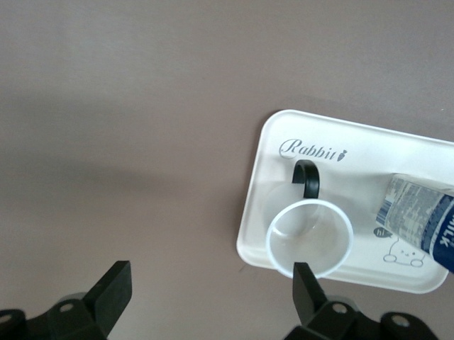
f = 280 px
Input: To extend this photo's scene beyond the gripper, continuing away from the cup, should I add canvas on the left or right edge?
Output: left
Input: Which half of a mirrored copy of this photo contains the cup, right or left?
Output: left
